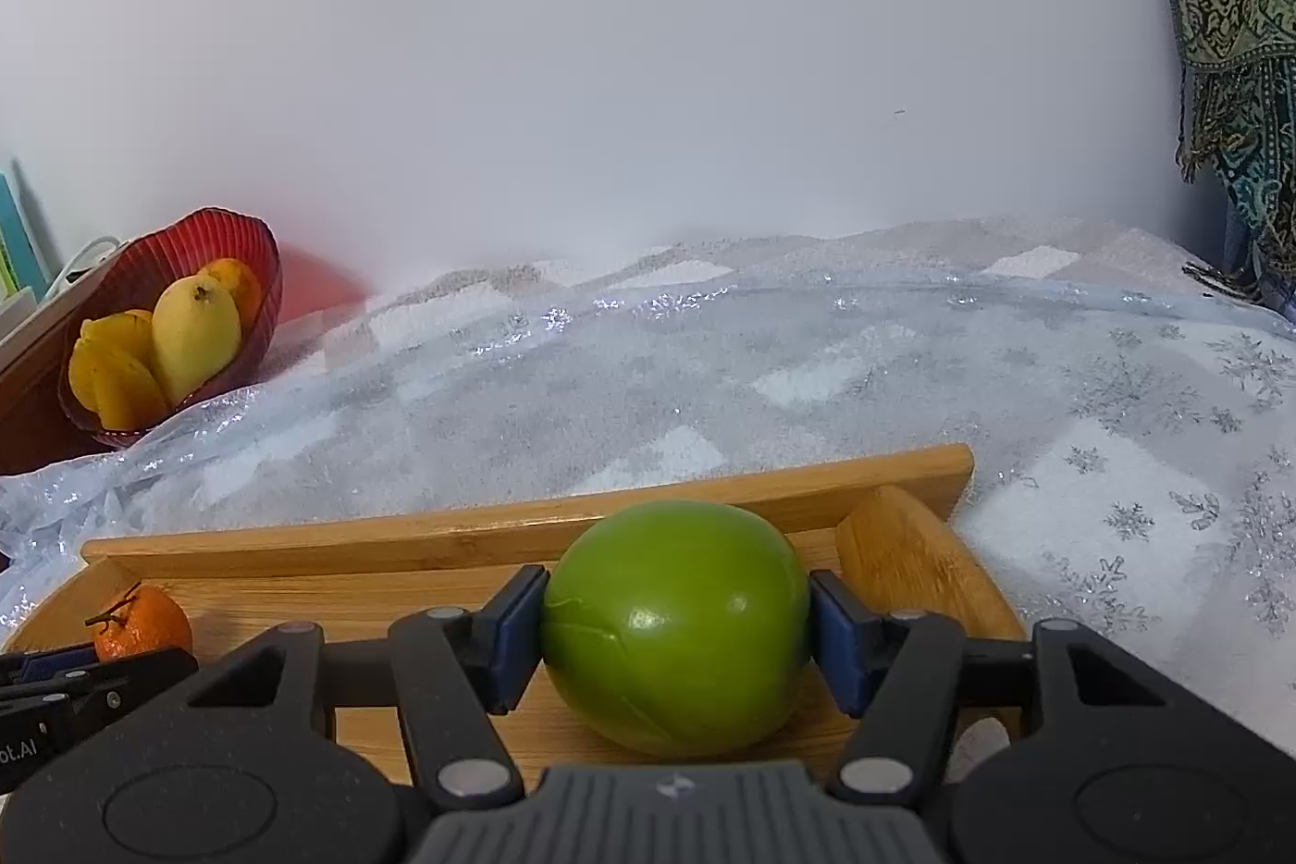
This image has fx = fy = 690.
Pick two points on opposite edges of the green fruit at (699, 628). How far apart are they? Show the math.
Real span ≈ 4.8 cm
Edge pixels: (542, 626), (806, 631)
Span in the image = √((806 − 542)² + (631 − 626)²) = 264 px
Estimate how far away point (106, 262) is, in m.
0.456
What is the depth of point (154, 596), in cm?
19.2
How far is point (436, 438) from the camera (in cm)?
30.8
